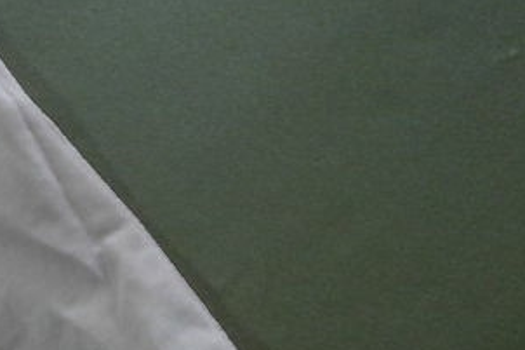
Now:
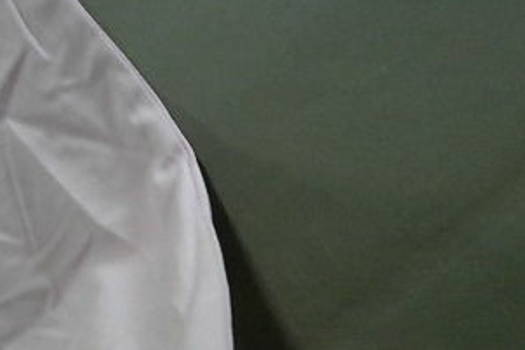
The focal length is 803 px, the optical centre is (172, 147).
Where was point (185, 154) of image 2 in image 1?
moved
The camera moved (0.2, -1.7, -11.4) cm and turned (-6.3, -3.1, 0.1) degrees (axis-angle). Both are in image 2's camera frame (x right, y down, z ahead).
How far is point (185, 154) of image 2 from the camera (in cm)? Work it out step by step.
Same point in image 1: it moved, so can't triangulate
Depth ≈ 27.9 cm
